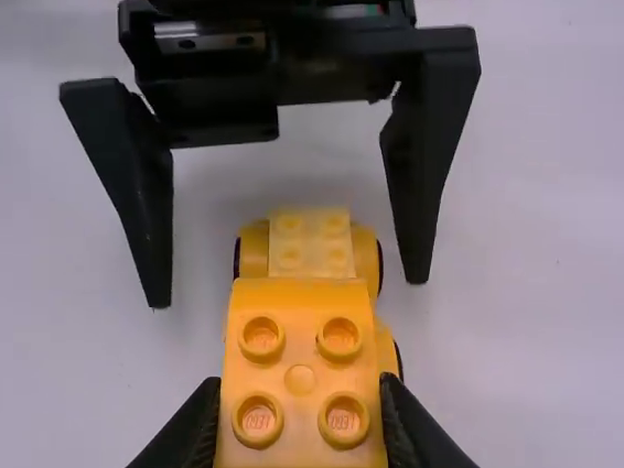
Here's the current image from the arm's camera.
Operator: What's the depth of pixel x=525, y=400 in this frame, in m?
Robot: I'd estimate 0.169 m.
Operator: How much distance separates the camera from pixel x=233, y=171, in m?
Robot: About 0.245 m.
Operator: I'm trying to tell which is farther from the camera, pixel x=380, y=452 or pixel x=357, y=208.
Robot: It's pixel x=357, y=208.
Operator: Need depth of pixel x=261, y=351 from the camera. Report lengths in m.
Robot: 0.083 m.
